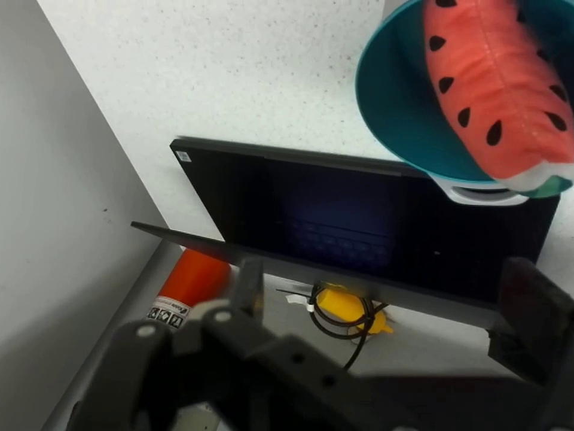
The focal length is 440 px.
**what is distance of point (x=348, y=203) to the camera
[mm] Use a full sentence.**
Along the camera's viewing axis, point (x=348, y=203) is 412 mm out.

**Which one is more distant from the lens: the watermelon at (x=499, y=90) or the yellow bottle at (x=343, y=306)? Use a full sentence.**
Between the watermelon at (x=499, y=90) and the yellow bottle at (x=343, y=306), the one lying at greater depth is the yellow bottle.

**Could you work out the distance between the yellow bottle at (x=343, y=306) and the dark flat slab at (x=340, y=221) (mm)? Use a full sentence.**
In the real scene, the yellow bottle at (x=343, y=306) and the dark flat slab at (x=340, y=221) are separated by 170 mm, point to point.

